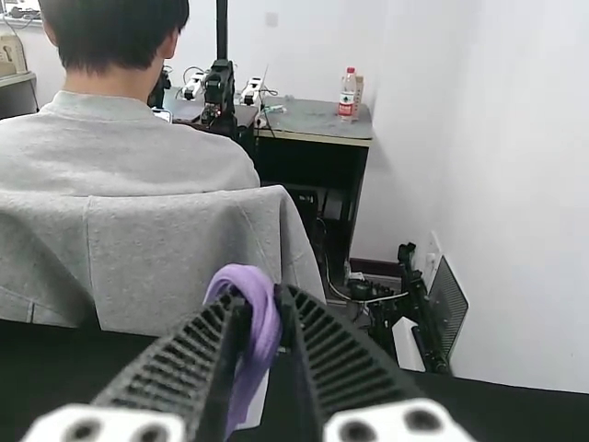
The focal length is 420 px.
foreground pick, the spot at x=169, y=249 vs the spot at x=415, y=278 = spot at x=169, y=249
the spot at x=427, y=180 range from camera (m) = 2.2
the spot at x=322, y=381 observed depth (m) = 0.1
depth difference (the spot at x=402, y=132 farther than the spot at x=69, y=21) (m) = 1.6
